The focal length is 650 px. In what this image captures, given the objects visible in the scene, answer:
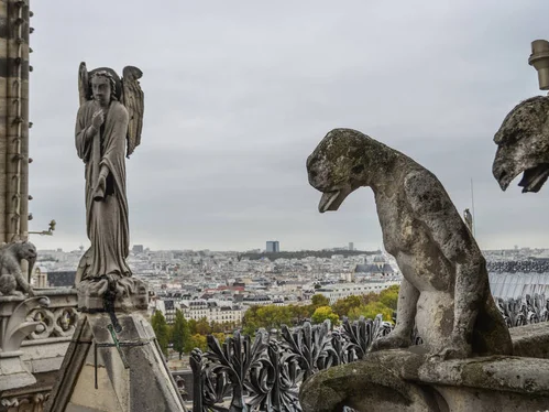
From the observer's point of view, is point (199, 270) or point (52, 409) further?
point (199, 270)

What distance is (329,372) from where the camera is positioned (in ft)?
9.44

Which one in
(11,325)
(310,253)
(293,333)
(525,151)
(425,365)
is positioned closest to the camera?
(525,151)

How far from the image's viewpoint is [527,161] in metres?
2.24

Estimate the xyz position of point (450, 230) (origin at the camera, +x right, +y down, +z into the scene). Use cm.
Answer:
(77, 11, 283)

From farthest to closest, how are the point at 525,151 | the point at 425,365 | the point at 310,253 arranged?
the point at 310,253
the point at 425,365
the point at 525,151

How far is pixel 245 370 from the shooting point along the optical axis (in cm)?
512

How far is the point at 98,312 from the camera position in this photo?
600 centimetres

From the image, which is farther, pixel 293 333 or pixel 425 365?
pixel 293 333

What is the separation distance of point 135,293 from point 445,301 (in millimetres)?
3840

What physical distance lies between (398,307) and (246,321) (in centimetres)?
944

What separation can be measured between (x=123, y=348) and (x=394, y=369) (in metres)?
3.68

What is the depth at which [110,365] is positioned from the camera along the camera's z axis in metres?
5.95

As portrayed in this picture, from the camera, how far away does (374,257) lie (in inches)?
1738

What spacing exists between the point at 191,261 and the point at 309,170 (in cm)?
6644

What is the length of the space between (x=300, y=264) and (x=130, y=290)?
45203mm

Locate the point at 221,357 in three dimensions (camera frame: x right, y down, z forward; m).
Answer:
(-0.41, 1.16, 5.02)

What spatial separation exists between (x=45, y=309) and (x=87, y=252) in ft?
7.66

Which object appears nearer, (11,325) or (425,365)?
(425,365)

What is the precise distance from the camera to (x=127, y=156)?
6.58 m

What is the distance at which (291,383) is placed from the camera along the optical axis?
546 cm

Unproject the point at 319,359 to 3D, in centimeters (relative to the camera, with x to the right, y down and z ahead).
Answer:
(41, 139, 589)

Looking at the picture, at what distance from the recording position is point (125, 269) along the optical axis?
6215mm
